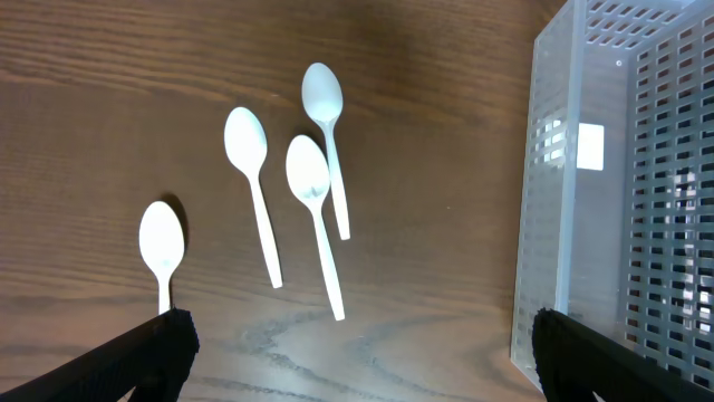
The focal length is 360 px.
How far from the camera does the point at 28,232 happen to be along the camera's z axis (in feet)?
1.035

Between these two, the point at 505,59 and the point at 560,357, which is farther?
the point at 505,59

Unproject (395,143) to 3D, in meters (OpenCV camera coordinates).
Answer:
(0.034, -0.055, 0.344)

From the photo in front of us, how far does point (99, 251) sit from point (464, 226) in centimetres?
33.1

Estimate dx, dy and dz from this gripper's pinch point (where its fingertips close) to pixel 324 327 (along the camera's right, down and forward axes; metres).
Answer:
(-0.031, 0.079, 0.231)

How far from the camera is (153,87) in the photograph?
1.093 feet

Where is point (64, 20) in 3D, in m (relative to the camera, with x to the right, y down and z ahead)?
(-0.274, -0.168, 0.333)

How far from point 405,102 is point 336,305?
7.92 inches

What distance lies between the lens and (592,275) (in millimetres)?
346

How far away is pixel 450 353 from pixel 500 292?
0.074 meters

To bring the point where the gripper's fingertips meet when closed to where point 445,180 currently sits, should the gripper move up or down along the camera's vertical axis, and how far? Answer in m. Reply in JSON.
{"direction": "up", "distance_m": 0.054}

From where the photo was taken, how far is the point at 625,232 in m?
0.348

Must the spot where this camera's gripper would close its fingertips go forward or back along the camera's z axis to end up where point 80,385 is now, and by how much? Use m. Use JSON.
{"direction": "back", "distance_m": 0.034}

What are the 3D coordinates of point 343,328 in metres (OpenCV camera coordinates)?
(-0.015, 0.114, 0.327)

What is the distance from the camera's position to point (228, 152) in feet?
1.078

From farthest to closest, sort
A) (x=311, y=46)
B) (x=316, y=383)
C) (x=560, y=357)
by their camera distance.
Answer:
1. (x=311, y=46)
2. (x=316, y=383)
3. (x=560, y=357)

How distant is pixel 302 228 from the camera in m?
0.332

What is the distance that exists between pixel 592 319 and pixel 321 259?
0.867ft

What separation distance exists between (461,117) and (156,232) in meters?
0.301

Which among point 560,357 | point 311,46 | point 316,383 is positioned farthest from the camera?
point 311,46

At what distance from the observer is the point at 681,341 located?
288mm

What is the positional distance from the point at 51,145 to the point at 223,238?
176 millimetres

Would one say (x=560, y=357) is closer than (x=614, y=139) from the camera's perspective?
Yes

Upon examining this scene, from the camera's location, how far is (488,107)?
0.354 meters

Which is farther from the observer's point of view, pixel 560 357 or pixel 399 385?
pixel 399 385

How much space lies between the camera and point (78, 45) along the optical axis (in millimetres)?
332

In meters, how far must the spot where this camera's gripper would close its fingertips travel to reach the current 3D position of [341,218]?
0.241
